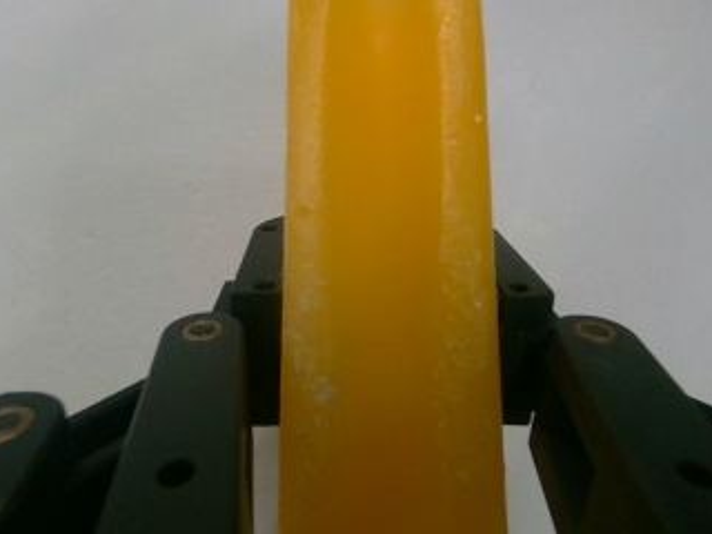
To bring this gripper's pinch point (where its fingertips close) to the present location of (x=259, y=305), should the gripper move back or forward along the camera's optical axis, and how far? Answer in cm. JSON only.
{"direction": "back", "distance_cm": 2.5}

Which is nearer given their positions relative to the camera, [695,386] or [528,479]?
[528,479]

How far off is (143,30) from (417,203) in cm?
13.5

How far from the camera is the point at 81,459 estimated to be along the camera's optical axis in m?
0.06

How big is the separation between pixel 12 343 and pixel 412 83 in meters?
0.13

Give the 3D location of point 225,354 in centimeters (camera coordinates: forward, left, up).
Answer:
(7.2, 1.9, -1.3)

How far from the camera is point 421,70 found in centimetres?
7.9

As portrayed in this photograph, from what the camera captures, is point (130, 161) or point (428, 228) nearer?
point (428, 228)

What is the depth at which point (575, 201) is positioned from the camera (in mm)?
171

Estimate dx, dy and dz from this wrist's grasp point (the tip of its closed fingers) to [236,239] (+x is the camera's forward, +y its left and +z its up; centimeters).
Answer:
(4.1, 3.8, 0.4)

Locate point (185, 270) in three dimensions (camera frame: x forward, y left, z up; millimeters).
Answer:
(145, 52, -1)

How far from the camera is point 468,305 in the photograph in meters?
0.07

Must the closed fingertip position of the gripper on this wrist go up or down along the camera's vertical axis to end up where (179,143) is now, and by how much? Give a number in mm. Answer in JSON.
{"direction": "up", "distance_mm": 35}

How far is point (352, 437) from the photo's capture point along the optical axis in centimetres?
6.9

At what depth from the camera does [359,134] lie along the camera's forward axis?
76mm

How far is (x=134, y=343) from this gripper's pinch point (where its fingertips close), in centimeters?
7.7

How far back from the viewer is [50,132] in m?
0.15

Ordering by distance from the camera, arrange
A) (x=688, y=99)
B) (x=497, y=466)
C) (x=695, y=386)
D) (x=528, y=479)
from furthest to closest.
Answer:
(x=688, y=99) → (x=695, y=386) → (x=528, y=479) → (x=497, y=466)

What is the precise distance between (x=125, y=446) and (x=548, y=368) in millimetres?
63

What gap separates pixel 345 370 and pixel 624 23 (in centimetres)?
19.4

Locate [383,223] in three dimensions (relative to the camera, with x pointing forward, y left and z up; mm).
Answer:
(74, -4, 7)

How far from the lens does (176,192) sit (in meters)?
0.15

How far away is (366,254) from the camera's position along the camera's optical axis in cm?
7.4

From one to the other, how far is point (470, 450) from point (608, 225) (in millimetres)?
130

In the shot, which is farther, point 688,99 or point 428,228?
point 688,99

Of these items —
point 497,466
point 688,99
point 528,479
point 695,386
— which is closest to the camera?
point 497,466

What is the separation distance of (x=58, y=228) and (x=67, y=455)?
10.3cm
